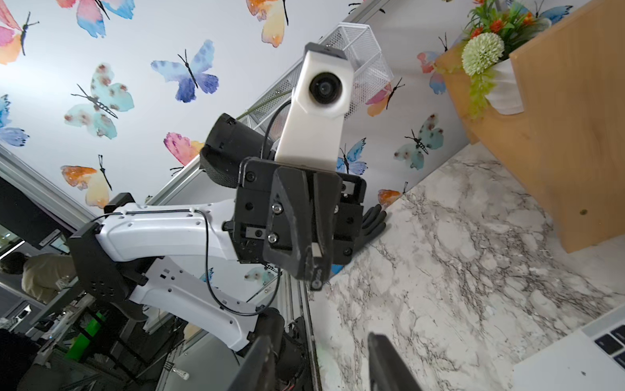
point (352, 159) further than 100 centimetres from cam -> no
Tell me the distance between the camera and point (161, 180). (in cm) Leave out the unit. -> 65.1
Point (412, 193) — depth? (in cm) Leave out the unit. -> 67.3
Give the range difference of point (109, 183) relative to point (397, 291). (in cm) Leave out the unit. -> 11.9
Find the distance between point (383, 302) and the camera. (in cm) Leave out the unit. -> 51.2
Estimate the distance between the camera and point (546, 204). (in cm) Leave out the unit. -> 36.2
